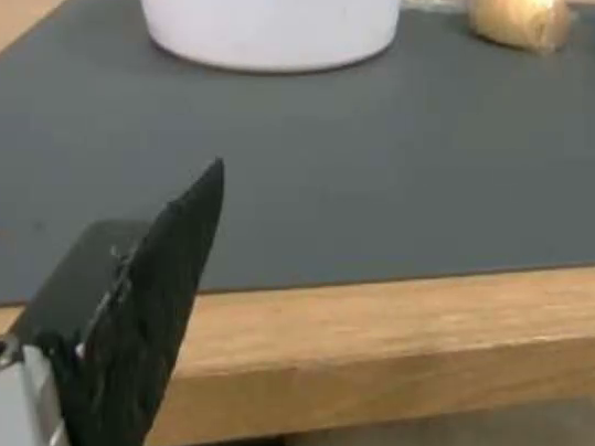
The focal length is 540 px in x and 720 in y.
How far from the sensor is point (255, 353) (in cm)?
18.9

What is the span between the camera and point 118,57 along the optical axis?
39.2 centimetres

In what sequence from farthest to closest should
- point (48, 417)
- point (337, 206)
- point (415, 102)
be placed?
point (415, 102) > point (337, 206) > point (48, 417)

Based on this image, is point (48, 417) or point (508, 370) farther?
point (508, 370)

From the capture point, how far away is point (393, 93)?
34.8 centimetres

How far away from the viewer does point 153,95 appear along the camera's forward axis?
34.4 centimetres

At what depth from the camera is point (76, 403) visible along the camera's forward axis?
8.2 centimetres

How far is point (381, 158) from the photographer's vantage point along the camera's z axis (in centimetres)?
28.4

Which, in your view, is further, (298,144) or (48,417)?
(298,144)

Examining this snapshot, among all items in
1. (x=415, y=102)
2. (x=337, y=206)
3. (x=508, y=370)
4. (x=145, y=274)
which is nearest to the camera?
(x=145, y=274)

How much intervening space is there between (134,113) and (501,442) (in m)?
1.063

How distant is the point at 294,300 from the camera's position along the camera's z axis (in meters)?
0.207

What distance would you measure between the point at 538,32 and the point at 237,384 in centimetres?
33.8

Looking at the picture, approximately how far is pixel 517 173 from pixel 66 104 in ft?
0.846

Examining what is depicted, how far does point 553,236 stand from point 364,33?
0.646 ft

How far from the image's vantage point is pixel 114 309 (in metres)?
0.090

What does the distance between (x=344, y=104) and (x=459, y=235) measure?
129mm

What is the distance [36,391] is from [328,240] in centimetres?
16.2

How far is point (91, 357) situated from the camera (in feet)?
0.274

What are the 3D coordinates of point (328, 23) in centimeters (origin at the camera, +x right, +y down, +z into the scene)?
(2.1, -10.0, 35.7)

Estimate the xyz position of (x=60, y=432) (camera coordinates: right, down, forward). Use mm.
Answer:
(-32, 21, 80)

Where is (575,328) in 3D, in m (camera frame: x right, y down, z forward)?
(0.103, 0.030, 0.187)

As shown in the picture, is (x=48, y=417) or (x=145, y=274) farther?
(x=145, y=274)
